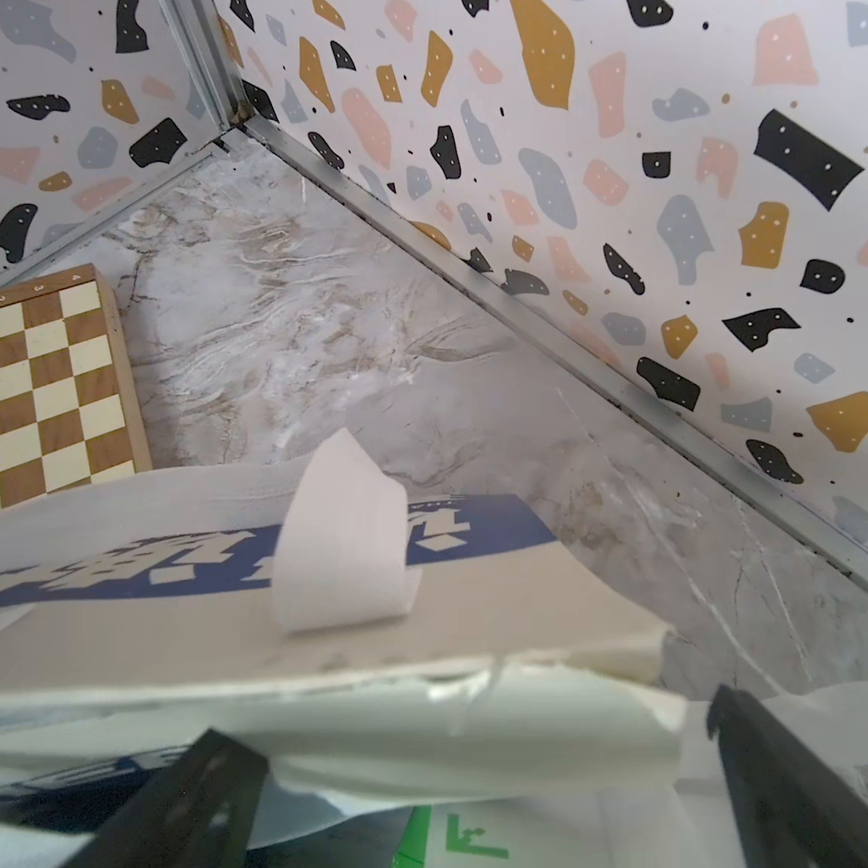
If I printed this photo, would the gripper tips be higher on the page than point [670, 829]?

Yes.

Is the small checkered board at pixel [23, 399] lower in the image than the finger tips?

No.

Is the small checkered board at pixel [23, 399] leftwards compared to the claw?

yes

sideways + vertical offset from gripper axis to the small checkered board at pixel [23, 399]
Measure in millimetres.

In the end effector's frame, pointing the fingers straight at the small checkered board at pixel [23, 399] calls for a shift of 322 mm to the left and 49 mm down.

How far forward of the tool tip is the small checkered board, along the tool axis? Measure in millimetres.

The approach depth from the fingertips to the small checkered board is about 251 mm.

